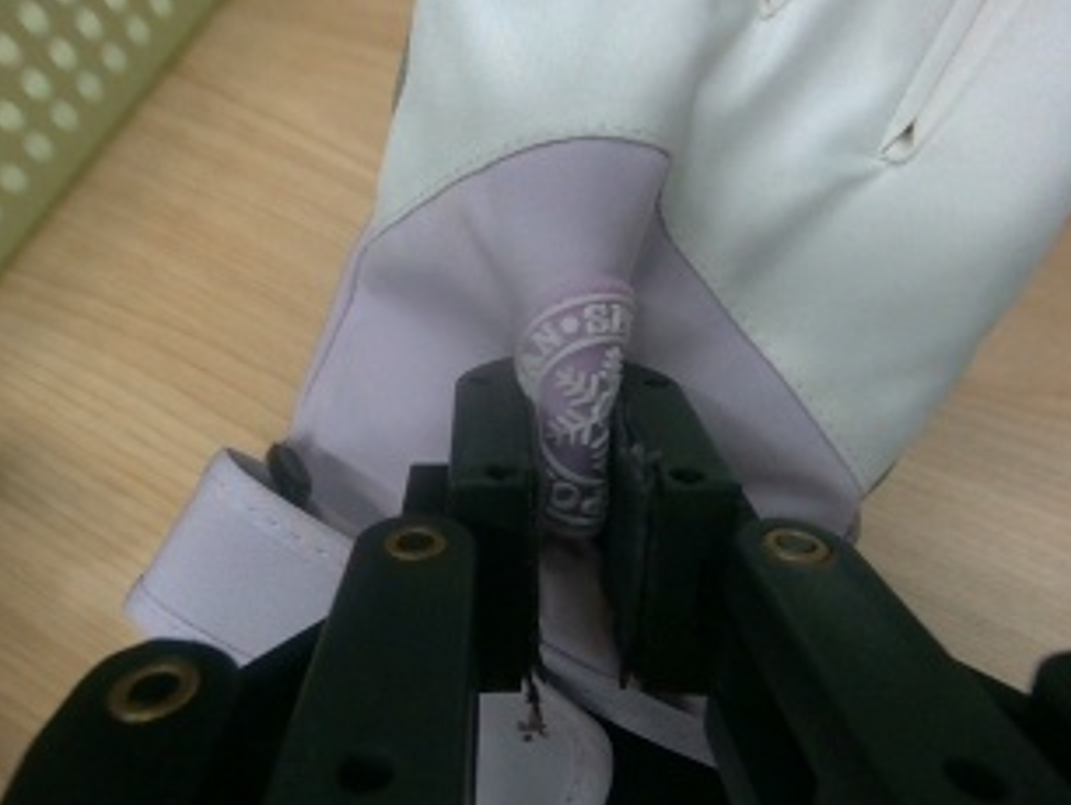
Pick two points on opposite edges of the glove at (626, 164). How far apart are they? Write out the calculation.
Real size ≈ 9.4 cm
Opposite edges: (413, 26), (953, 376)
Size in pixels = √((953 - 413)² + (376 - 26)²) = 644 px
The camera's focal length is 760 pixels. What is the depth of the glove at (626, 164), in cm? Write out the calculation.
Depth = focal length · real size / size in pixels = 760 · 9.4 / 644 = 11.1 cm
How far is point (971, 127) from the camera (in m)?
0.098
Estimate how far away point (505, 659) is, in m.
0.080
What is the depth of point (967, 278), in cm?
10.4
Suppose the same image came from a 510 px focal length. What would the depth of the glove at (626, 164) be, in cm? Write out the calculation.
Depth = focal length · real size / size in pixels = 510 · 9.4 / 644 = 7.4 cm
